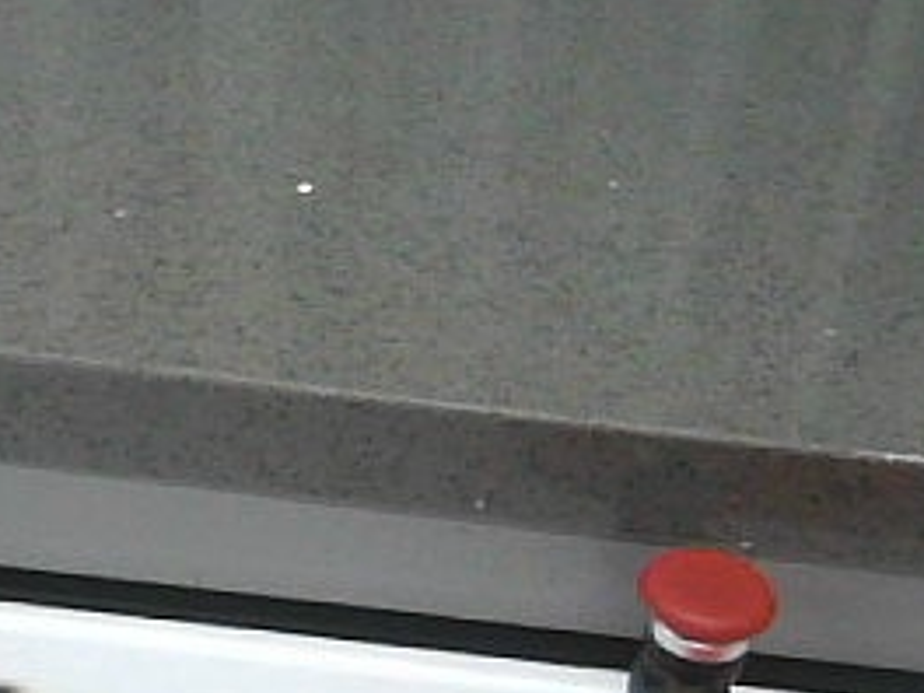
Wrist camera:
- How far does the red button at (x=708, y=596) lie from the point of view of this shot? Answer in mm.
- 491 millimetres
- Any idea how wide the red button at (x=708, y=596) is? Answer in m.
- 0.038 metres
